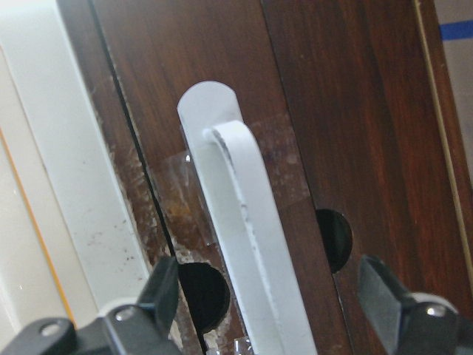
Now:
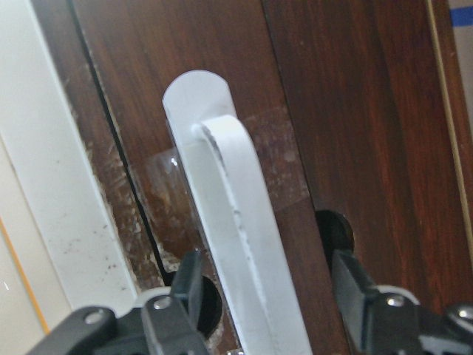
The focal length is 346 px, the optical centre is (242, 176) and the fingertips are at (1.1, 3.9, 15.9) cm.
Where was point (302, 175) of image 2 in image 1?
[303, 176]
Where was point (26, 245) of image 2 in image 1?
[54, 237]
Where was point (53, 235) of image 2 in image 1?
[78, 228]
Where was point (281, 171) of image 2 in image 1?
[284, 172]
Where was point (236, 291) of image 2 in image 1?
[242, 282]
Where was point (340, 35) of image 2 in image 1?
[337, 48]
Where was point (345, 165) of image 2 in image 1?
[343, 167]
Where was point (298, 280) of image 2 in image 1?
[301, 274]
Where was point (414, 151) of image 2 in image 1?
[409, 156]
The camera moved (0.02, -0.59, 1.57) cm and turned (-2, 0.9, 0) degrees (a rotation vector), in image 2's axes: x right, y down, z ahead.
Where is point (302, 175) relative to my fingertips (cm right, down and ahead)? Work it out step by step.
Same point in image 1: (303, 176)
Lens distortion: small
With the camera's turn undone = (303, 176) rotated by (2, -0.9, 0) degrees = (297, 164)
Shift in y = 164 - 175 = -11 px
Pixels from centre = 164 - 176 = -12 px
Depth = (focal length * move down - pixels from centre * move ahead) / shift = (346 * (-0.59) - (-12) * 1.57) / (-11) = (-204.14 - (-18.84)) / (-11) = -185.3 / (-11) = 16.8 cm
Right of the camera = (x - centre x) * depth / focal length = (302 - 242) * 16.8 / 346 = 2.9 cm
Down from the camera = (y - centre y) * depth / focal length = (175 - 176) * 16.8 / 346 = 0.0 cm
From the fingertips = (right, down, depth) - fingertips = (2.9, 0.0, 16.8) - (1.1, 3.9, 15.9) = (1.8, -3.9, 0.9) cm
If I closed now, would that point be between the fingertips? no
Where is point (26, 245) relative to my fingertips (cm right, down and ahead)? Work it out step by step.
Same point in image 1: (54, 237)
Lens distortion: small
With the camera's turn undone = (54, 237) rotated by (2, -0.9, 0) degrees = (48, 225)
Shift in x = 48 - 26 = 22 px
Pixels from centre = 48 - 242 = -194 px
Depth = (focal length * move right - pixels from centre * move ahead) / shift = (346 * 0.02 - (-194) * 1.57) / 22 = (6.92 - (-304.58)) / 22 = 311.5 / 22 = 14.2 cm
Right of the camera = (x - centre x) * depth / focal length = (26 - 242) * 14.2 / 346 = -8.9 cm
Down from the camera = (y - centre y) * depth / focal length = (245 - 176) * 14.2 / 346 = 2.8 cm
From the fingertips = (right, down, depth) - fingertips = (-8.9, 2.8, 14.2) - (1.1, 3.9, 15.9) = (-10.0, -1.1, -1.7) cm
If I closed now, would that point be between the fingertips? no
